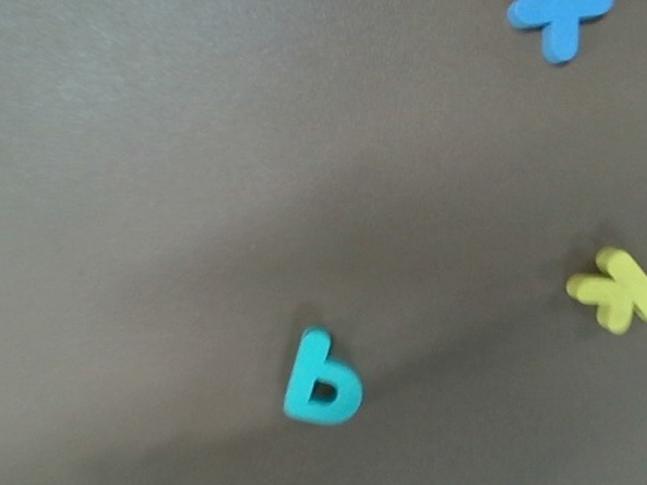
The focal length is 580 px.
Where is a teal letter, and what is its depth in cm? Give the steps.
Location: (312, 367)
Edges: (293, 370), (361, 387)
Size in the image = sqrt((361 - 293)^2 + (387 - 370)^2) = 70 px
True size ≈ 2.4 cm
Distance = focal length * true size / size in the image = 580 * 2.4 / 70 = 19.9 cm
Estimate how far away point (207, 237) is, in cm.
19.1
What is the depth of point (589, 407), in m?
0.215
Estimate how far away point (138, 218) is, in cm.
18.8
